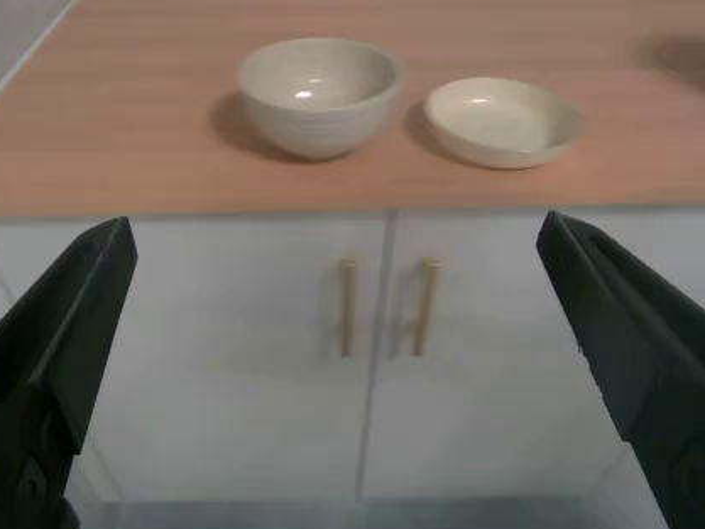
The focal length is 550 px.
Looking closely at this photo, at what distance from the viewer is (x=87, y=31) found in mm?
656

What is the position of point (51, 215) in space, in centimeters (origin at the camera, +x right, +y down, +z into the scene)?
(-24.7, -4.0, 43.0)

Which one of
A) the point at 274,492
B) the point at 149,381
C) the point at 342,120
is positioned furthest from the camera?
the point at 274,492

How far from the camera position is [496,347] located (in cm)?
63.3

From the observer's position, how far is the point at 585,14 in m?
0.77

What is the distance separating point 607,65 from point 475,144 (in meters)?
0.31

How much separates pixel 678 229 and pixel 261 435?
528 mm

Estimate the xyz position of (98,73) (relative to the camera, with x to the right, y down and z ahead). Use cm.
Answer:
(-27.6, -20.8, 57.3)

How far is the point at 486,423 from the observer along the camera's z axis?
74.5 centimetres

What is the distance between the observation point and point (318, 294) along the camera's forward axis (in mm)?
545

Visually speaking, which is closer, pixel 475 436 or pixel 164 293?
pixel 164 293

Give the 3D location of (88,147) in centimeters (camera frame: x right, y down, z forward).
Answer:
(-23.1, -10.2, 46.2)

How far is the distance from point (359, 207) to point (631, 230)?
0.26 m

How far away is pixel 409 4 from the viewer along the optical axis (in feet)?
2.50

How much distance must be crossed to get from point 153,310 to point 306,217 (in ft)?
0.62

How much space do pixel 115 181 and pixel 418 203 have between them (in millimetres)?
247

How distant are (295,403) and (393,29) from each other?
48.7cm

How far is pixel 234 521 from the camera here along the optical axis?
95.3 centimetres

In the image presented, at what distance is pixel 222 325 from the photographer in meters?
0.56

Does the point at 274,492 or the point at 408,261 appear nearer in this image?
the point at 408,261

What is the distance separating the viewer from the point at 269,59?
49.4 centimetres

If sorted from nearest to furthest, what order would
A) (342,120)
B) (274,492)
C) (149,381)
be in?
(342,120)
(149,381)
(274,492)

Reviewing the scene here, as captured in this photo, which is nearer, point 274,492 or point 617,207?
point 617,207
